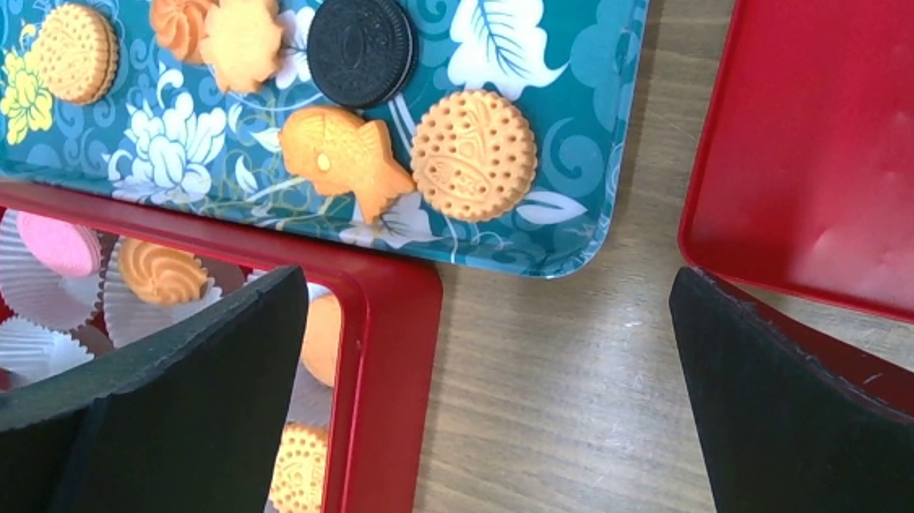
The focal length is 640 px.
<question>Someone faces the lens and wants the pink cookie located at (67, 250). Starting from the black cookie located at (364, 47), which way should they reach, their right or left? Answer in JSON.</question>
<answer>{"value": "right"}</answer>
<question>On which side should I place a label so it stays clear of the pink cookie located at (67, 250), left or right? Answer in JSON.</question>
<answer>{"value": "right"}</answer>
